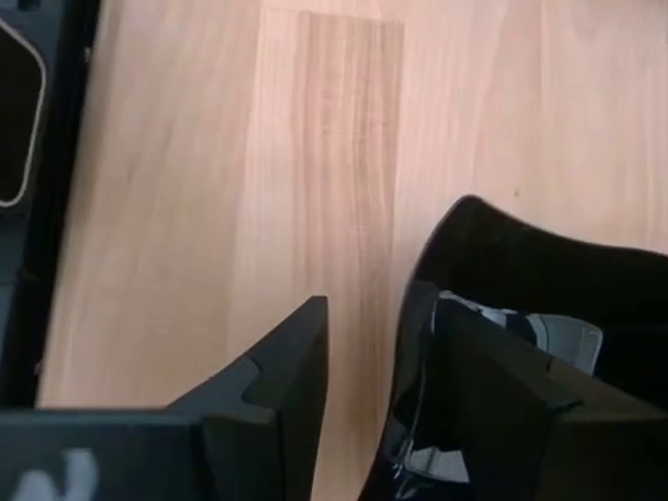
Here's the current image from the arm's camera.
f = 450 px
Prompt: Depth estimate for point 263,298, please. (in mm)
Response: ~135 millimetres

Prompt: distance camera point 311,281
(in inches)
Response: ~5.4 inches

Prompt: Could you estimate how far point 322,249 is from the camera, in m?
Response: ~0.138 metres

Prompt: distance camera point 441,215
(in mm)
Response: ~142 millimetres

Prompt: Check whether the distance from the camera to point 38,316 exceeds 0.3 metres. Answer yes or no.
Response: No

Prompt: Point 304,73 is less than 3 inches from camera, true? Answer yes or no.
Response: No

